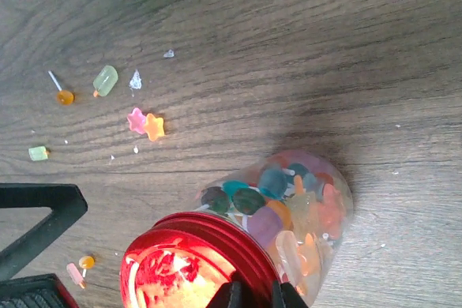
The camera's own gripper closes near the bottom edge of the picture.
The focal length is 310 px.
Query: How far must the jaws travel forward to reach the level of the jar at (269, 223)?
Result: 3.2 cm
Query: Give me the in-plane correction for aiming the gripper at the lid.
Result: left by 2.6 cm / up by 0.7 cm
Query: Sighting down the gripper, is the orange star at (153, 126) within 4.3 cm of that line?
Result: nope
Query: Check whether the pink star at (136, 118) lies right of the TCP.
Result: nope
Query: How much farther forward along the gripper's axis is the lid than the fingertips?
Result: 0.9 cm
